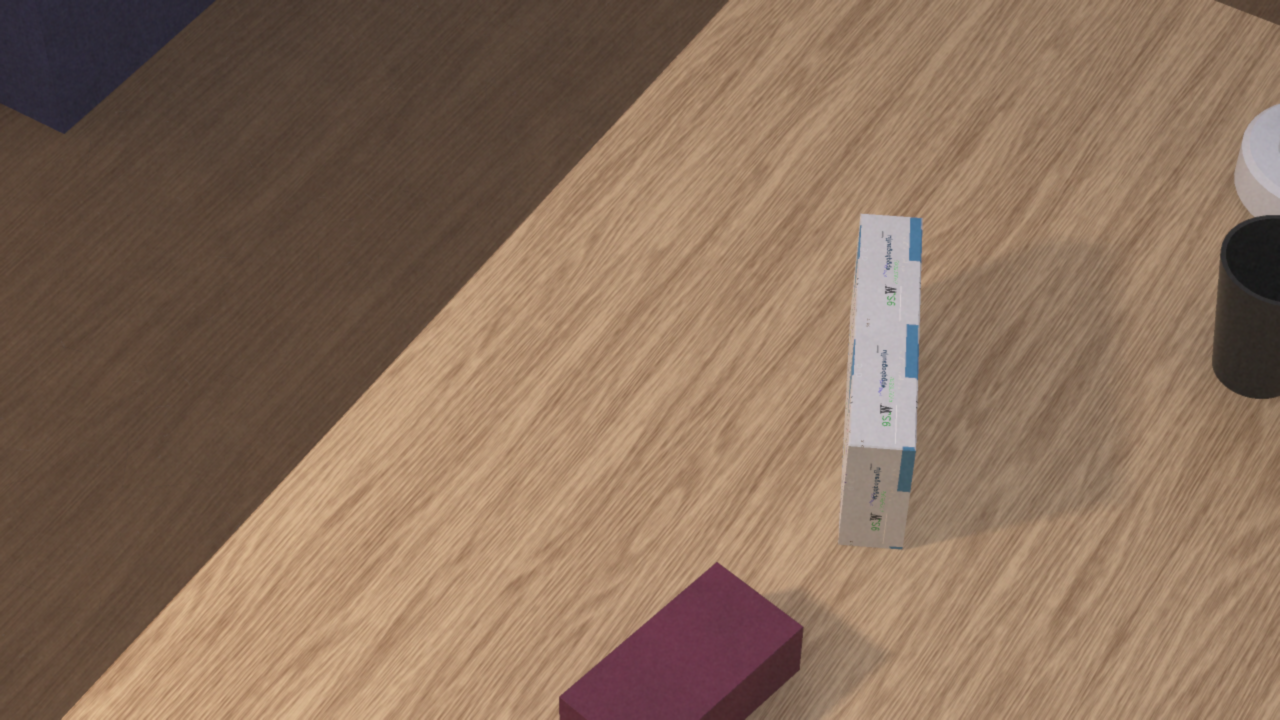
I want to know how far the box at <881, 383> is from the camera. Measure in feet.
It's 4.6 ft away.
How far is the spot at <1118, 318> from me, looking through this camera? Measure in feet.
Somewhere near 5.1 ft.
what depth is the spot at <702, 634> at
Measure in feet.
Somewhere near 4.4 ft.
Is it the case that the spot at <1195, 4> is closer to the camera than the spot at <915, 273>?
No
i need the depth for the spot at <342, 637>
Measure in feet.
4.6 ft from the camera.
Estimate the camera's range to the spot at <1028, 623>. Measure in feet.
That's 4.6 ft.
Depth to the spot at <469, 479>, please. Measure in feet.
It's roughly 4.8 ft from the lens.
